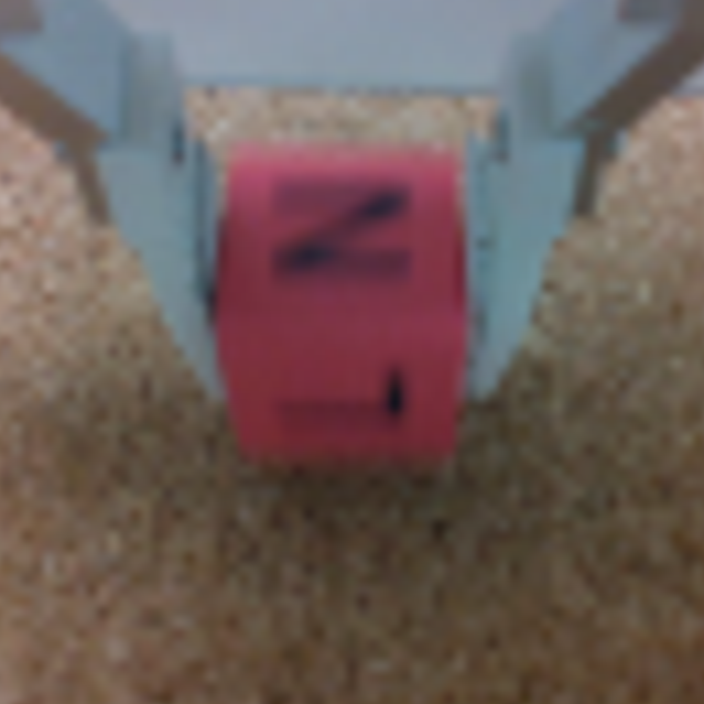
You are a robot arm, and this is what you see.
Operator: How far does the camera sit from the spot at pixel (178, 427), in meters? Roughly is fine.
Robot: 0.19 meters, roughly.
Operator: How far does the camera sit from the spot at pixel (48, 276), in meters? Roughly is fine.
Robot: 0.21 meters, roughly.
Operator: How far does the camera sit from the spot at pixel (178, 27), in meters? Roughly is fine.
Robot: 0.26 meters, roughly.
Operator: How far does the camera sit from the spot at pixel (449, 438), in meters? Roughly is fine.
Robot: 0.17 meters, roughly.
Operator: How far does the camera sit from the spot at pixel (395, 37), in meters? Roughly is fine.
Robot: 0.26 meters, roughly.
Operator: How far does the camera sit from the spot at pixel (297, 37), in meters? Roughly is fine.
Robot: 0.26 meters, roughly.
